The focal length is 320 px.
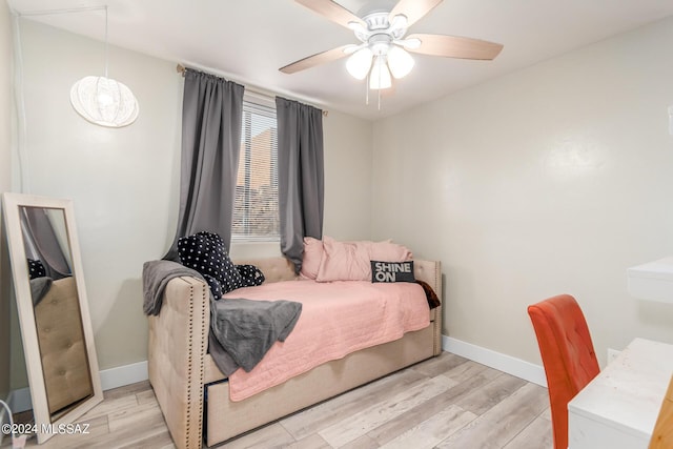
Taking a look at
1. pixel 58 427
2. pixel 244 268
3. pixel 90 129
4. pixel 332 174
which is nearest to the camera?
pixel 58 427

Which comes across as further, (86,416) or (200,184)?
(200,184)

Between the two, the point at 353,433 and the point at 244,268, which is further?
the point at 244,268

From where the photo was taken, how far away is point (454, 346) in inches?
118

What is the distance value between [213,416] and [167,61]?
251cm

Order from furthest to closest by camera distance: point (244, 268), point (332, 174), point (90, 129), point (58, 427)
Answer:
point (332, 174) > point (244, 268) > point (90, 129) > point (58, 427)

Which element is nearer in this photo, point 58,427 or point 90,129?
point 58,427

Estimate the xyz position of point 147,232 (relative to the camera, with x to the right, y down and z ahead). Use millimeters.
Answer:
(-1420, 63, 2436)

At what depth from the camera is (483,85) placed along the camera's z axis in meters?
2.83

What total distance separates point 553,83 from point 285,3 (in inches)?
78.5

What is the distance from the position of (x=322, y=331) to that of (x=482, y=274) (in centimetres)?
158

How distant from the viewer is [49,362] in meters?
1.81

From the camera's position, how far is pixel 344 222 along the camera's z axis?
12.1 ft

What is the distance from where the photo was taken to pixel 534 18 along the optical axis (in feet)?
6.38

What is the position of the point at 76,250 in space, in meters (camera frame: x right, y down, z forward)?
(-1.66, 0.17, 2.07)

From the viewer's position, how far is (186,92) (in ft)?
8.36

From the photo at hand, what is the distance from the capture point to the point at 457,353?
2971mm

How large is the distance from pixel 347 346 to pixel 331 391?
0.31 meters

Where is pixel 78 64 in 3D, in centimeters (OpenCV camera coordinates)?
(-174, -108, 218)

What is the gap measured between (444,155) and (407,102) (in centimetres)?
68

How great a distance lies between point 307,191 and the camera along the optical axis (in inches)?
127

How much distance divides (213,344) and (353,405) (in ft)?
3.36

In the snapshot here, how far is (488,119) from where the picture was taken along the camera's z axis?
2799 millimetres
